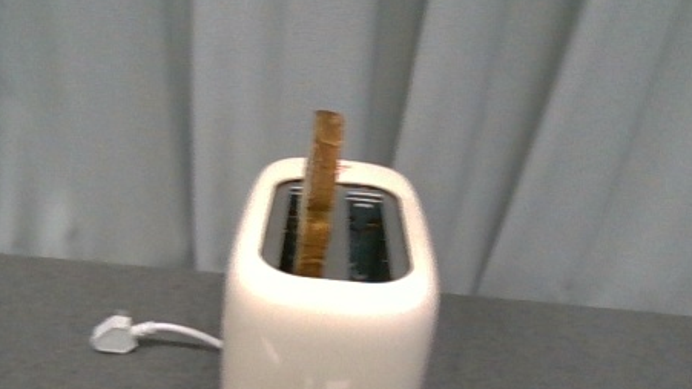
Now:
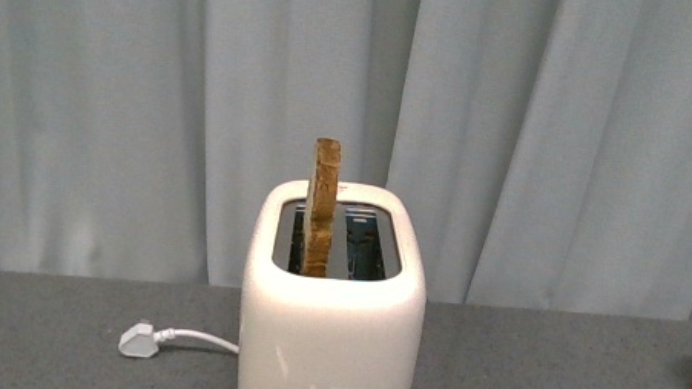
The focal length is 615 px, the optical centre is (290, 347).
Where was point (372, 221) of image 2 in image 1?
[377, 207]
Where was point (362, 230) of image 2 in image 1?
[366, 217]
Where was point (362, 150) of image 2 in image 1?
[367, 125]
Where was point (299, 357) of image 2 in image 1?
[290, 369]
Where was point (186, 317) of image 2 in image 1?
[169, 307]
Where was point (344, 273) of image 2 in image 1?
[344, 269]
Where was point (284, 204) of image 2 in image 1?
[277, 186]
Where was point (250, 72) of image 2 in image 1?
[243, 33]
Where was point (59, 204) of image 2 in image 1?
[31, 178]
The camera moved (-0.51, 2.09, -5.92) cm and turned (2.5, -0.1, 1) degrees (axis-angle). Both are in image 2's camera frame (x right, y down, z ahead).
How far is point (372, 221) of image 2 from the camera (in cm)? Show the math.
Match in image 1: (377, 207)
Lens distortion: small
Without the rotation = (377, 207) rotated by (-2.5, 0.1, -1) degrees = (375, 233)
Shift in y = 233 − 221 = 12 px
Pixels from centre = 233 − 347 = -114 px
Depth = (focal length × move down − pixels from centre × move ahead) ÷ shift = (615 × 2.09 − (-114) × (-5.92)) ÷ 12 = (1285.35 − 674.88) ÷ 12 = 610.47 ÷ 12 = 50.9 cm
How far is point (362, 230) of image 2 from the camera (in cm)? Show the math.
Match in image 1: (366, 217)
Lens distortion: small
Without the rotation = (366, 217) rotated by (-2.5, 0.1, -1) degrees = (364, 243)
Shift in y = 243 − 230 = 13 px
Pixels from centre = 243 − 347 = -104 px
Depth = (focal length × move down − pixels from centre × move ahead) ÷ shift = (615 × 2.09 − (-104) × (-5.92)) ÷ 13 = (1285.35 − 615.68) ÷ 13 = 669.67 ÷ 13 = 51.5 cm
